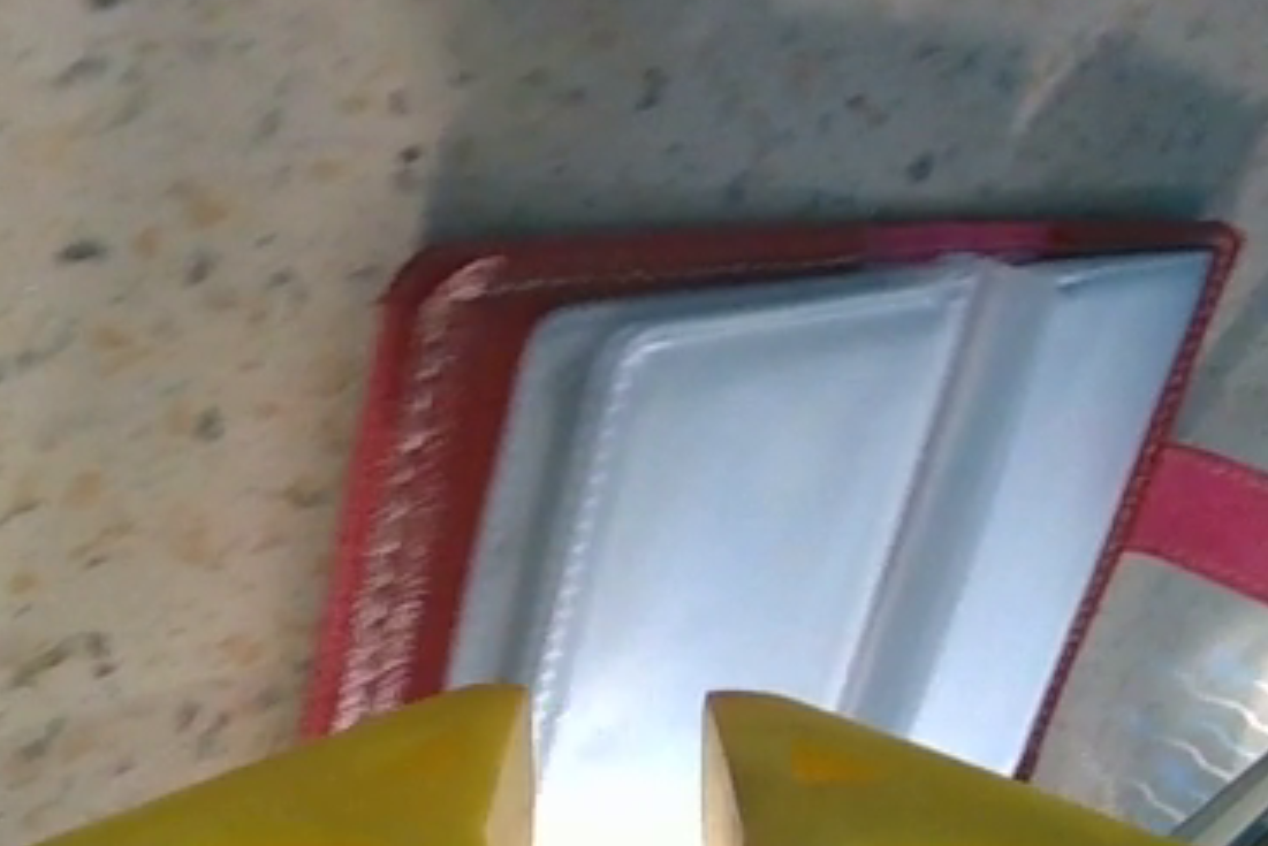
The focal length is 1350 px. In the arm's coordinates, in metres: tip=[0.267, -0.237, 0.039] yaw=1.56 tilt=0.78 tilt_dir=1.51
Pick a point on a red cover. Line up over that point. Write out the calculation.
Red cover: pixel (464, 305)
Going straight down, the gripper lands at: (435, 614)
Gap right in the picture ≈ 0.006 m
Gap up in the picture ≈ 0.026 m
Picture right, in the arm's axes = (cos(yaw), sin(yaw)) = (cos(1.56), sin(1.56)) = (0.011, 1.000)
Picture up, in the arm's axes = (-sin(yaw), cos(yaw)) = (-1.000, 0.011)
Move = gap right × picture right + gap up × picture up = 0.006 × (0.011, 1.000) + 0.026 × (-1.000, 0.011) = (-0.026, 0.006) m
New position = tip + move = (0.267, -0.237) + (-0.026, 0.006) = (0.241, -0.231) m
Distance to move = √((-0.026)² + 0.006²) = 0.027 m
Already lined up (within 0.02 m)? 0.027 ≥ 0.02, so no
